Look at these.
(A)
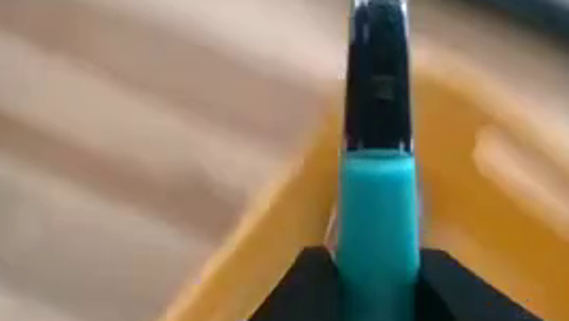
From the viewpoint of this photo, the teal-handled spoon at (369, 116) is ten centimetres away.
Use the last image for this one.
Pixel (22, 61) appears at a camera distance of twenty-seven centimetres.
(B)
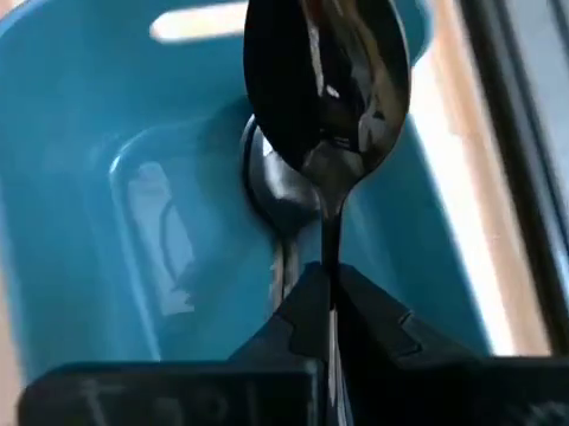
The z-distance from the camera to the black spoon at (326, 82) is nine centimetres.
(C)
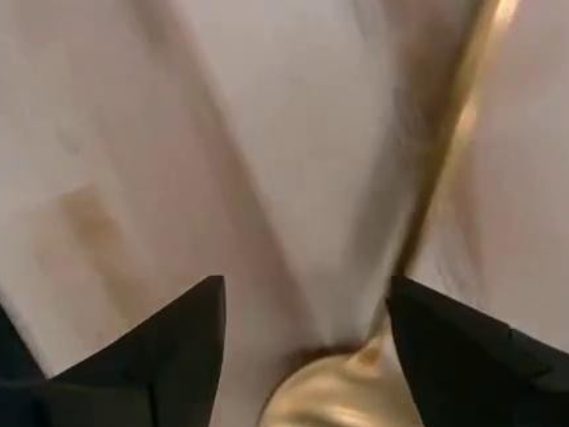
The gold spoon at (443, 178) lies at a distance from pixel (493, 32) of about three centimetres.
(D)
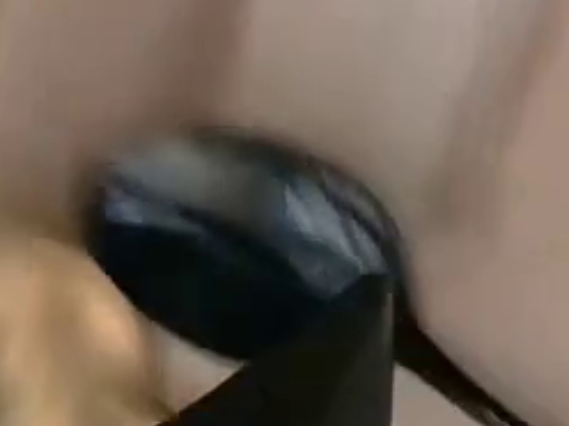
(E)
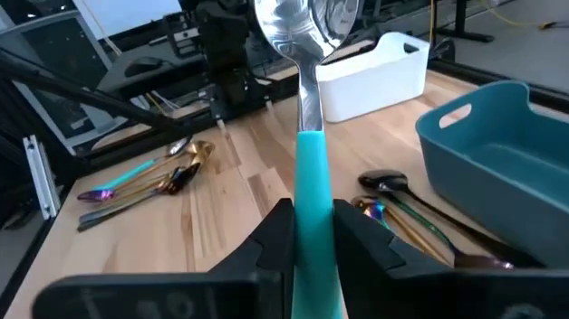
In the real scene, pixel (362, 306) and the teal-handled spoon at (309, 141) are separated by five centimetres, point to point.
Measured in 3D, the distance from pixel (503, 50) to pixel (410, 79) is two hundred sixty-five centimetres.
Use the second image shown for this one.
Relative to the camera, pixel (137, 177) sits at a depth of seventeen centimetres.
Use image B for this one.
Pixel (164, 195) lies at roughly seventeen centimetres from the camera.
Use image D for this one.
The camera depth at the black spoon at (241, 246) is thirteen centimetres.
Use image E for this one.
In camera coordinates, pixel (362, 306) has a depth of seven centimetres.
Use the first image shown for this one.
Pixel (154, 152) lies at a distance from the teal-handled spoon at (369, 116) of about eighteen centimetres.
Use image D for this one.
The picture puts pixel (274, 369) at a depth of eight centimetres.
